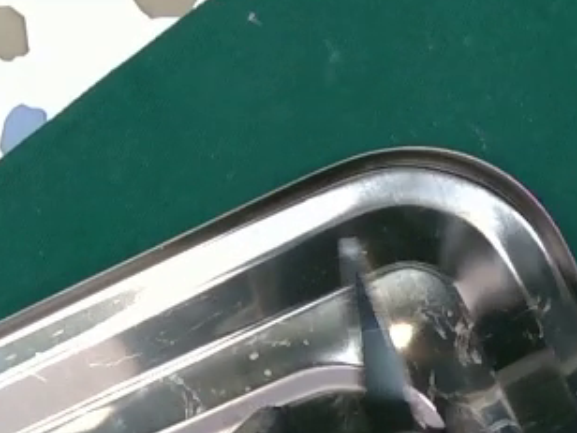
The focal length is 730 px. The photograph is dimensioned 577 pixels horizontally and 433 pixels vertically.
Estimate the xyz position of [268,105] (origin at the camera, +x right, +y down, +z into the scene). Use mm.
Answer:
(-4, -23, 161)

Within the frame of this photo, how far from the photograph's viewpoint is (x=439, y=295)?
147mm

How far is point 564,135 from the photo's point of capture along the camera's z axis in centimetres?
14.6

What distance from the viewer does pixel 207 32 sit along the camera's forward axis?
16.6cm

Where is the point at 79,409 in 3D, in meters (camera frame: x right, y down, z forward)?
(-0.044, 0.041, 0.160)

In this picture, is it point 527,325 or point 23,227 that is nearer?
point 527,325

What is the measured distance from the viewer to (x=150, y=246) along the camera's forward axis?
0.163 meters

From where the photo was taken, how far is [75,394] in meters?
0.161

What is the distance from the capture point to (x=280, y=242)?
155 mm

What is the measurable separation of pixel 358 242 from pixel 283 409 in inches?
1.46

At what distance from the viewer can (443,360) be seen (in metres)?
0.146

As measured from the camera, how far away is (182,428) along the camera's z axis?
155 millimetres

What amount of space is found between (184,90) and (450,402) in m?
0.087

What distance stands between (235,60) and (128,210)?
0.130ft

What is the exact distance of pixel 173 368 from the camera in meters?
0.157

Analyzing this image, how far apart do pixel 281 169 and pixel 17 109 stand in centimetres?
6.2

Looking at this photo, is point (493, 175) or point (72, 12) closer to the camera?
point (493, 175)

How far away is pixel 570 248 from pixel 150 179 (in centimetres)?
9.0

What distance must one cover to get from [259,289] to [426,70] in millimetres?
58

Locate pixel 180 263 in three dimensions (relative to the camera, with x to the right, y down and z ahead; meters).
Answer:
(-0.022, 0.010, 0.159)
